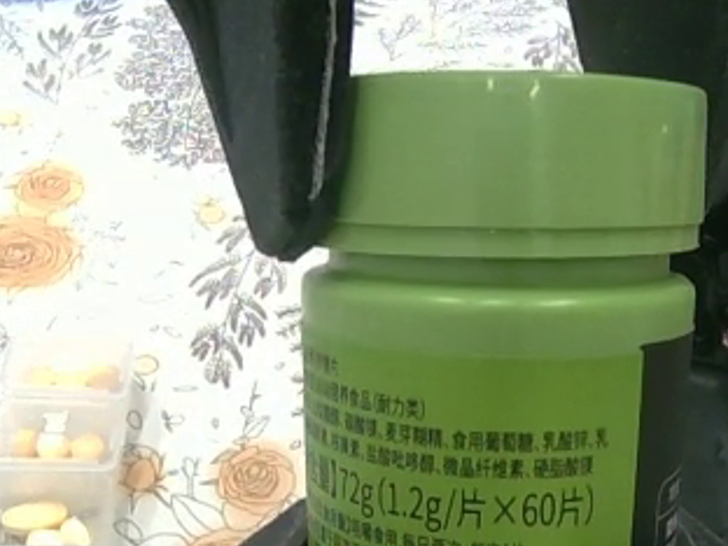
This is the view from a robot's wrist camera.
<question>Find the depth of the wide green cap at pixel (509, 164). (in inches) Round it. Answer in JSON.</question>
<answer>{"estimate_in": 4}</answer>
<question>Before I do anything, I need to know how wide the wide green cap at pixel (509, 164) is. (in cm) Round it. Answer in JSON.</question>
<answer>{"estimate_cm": 2}</answer>
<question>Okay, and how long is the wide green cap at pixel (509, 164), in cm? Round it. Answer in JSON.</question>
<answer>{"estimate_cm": 4}</answer>
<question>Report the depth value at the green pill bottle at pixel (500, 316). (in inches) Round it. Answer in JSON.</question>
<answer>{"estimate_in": 4}</answer>
